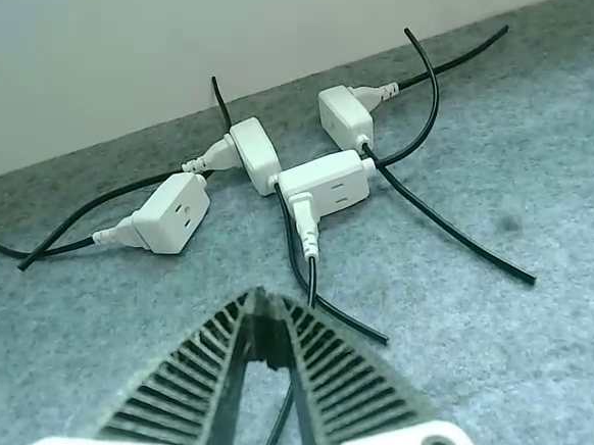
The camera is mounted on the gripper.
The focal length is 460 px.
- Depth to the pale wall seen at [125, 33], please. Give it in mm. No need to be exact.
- around 463 millimetres
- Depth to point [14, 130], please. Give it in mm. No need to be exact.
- around 508 millimetres
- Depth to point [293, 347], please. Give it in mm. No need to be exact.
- around 102 millimetres
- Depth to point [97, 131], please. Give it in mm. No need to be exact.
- around 530 millimetres
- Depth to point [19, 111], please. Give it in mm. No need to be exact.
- around 496 millimetres
